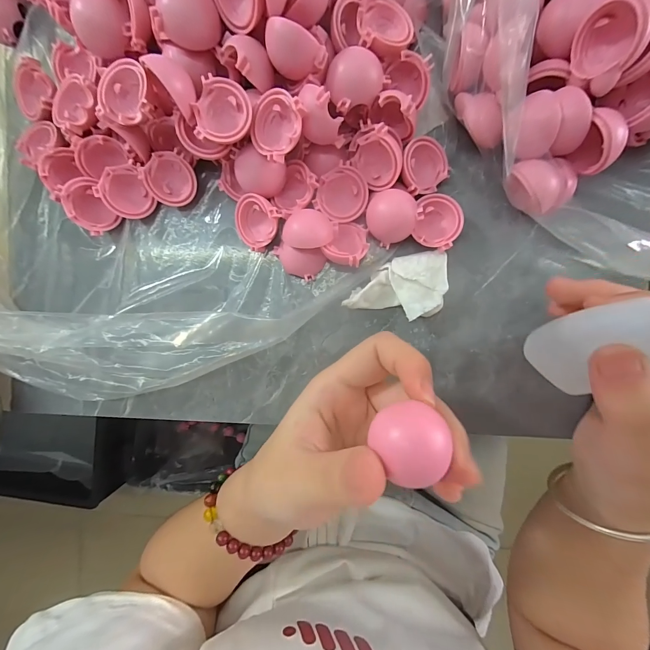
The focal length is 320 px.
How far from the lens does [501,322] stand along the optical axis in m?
0.196

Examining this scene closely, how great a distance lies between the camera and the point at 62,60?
0.616 feet

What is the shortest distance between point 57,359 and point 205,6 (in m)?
0.199

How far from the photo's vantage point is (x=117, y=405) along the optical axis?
0.210 m

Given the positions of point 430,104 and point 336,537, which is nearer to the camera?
point 430,104

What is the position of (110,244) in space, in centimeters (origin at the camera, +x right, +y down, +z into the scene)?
(-13.7, -5.2, 20.4)

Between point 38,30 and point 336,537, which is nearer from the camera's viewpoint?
point 38,30

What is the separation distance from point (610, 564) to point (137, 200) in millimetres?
360

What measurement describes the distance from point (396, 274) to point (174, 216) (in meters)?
0.144

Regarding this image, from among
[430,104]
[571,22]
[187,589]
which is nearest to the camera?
[571,22]

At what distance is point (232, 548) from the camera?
0.647ft

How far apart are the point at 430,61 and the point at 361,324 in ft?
0.459

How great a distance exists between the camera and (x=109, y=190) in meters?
0.189

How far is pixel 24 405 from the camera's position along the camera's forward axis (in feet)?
0.693

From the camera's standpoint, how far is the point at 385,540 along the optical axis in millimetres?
296

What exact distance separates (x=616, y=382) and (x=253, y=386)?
0.178 metres

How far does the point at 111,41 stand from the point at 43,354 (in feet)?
0.571

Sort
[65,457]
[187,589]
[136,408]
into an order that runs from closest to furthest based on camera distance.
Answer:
[136,408], [187,589], [65,457]

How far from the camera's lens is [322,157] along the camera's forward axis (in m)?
0.187

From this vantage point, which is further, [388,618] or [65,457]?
[65,457]

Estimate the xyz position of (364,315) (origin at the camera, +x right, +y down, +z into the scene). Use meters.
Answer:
(0.025, -0.006, 0.201)

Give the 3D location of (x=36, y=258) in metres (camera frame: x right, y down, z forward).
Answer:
(-0.186, -0.043, 0.205)

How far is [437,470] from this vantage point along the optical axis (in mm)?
108
